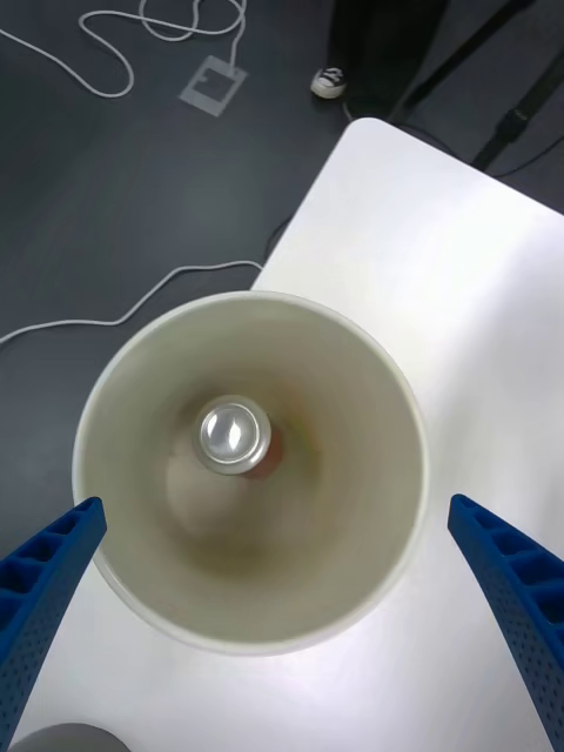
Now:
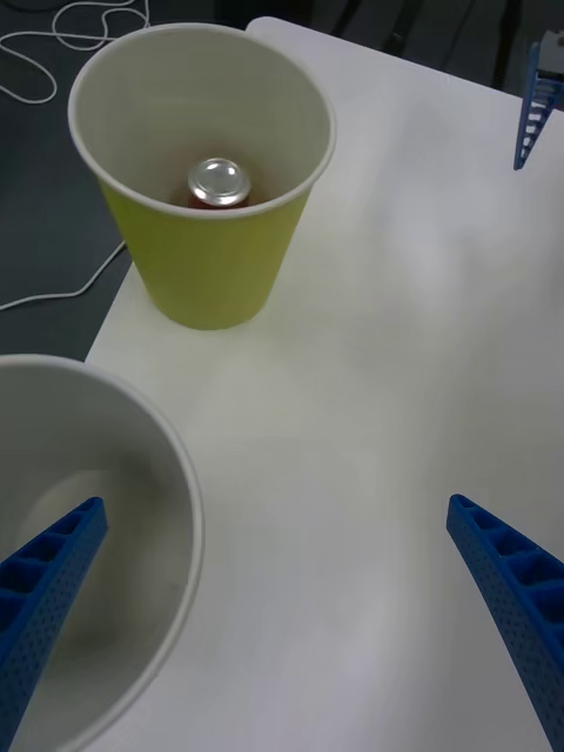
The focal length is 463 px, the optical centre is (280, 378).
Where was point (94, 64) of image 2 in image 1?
[128, 356]
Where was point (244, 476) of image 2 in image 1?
out of view
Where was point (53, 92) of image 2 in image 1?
[128, 86]
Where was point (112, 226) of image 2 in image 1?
[164, 250]
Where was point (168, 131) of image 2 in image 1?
[218, 369]
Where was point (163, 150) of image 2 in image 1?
[210, 382]
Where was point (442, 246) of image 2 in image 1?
[524, 466]
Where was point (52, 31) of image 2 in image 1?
[138, 14]
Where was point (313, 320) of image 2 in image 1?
hidden
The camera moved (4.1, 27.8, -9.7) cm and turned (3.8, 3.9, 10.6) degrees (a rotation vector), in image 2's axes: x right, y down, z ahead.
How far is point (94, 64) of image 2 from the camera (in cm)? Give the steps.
In image 1: (128, 356)
Lens distortion: small
Corrected for the turn = (128, 356) rotated by (-3.8, -3.9, -10.6) degrees = (94, 418)
Shift in y = 418 - 64 = 354 px
Pixels from centre = 418 - 378 = 40 px
Depth = (focal length * move down - pixels from centre * move ahead) / shift = (463 * 27.8 - 40 * (-9.7)) / 354 = (12871.4 - (-388)) / 354 = 13259.4 / 354 = 37.5 cm
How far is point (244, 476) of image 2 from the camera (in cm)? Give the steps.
In image 1: out of view, so can't triangulate
Depth: about 49.6 cm
